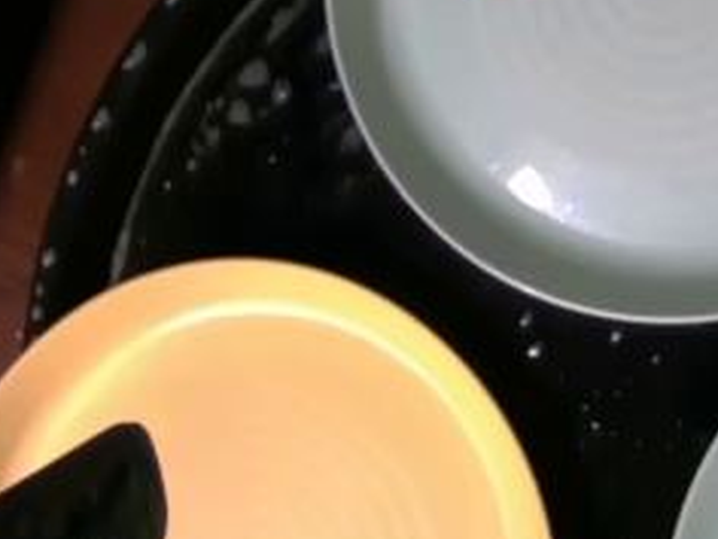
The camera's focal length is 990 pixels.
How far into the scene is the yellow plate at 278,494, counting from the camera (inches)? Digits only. 12.1
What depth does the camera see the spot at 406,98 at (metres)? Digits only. 0.283
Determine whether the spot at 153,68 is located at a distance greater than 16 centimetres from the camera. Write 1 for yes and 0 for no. 1
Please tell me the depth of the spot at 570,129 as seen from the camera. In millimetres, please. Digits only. 267
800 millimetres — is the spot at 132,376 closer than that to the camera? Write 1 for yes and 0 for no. 1
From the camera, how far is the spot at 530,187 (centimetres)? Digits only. 27.4
